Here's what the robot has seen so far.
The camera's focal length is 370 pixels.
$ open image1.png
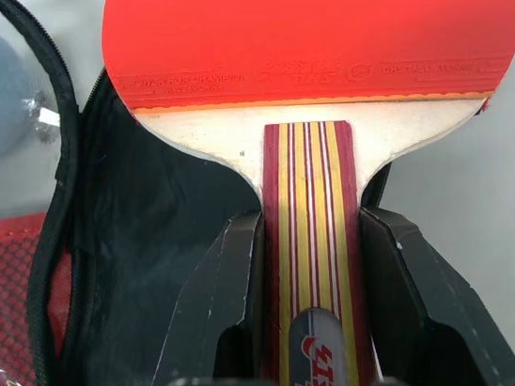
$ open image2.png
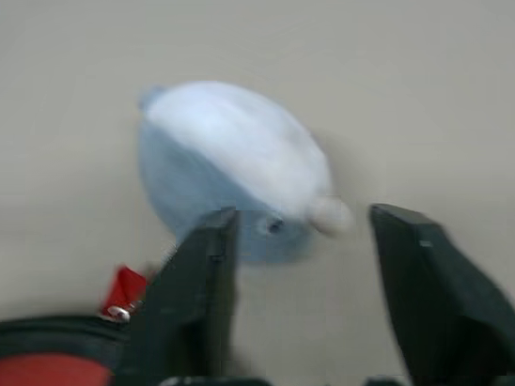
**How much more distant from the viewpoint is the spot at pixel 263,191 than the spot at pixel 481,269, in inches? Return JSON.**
{"answer_in": 2.1}

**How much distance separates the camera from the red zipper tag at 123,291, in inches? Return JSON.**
{"answer_in": 5.9}

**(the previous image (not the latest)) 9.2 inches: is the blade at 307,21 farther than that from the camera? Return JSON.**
{"answer": false}

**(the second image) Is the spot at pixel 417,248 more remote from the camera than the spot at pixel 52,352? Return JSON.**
{"answer": false}

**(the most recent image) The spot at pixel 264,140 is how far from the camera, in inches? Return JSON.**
{"answer_in": 5.1}

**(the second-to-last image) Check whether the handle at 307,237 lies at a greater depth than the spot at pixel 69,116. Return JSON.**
{"answer": false}

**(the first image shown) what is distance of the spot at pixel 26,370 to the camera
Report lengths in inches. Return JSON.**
{"answer_in": 6.3}

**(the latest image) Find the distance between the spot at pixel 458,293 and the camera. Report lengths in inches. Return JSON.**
{"answer_in": 2.6}

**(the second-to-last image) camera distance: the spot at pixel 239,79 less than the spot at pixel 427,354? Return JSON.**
{"answer": false}

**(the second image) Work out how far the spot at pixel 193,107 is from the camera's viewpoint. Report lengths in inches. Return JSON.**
{"answer_in": 5.5}

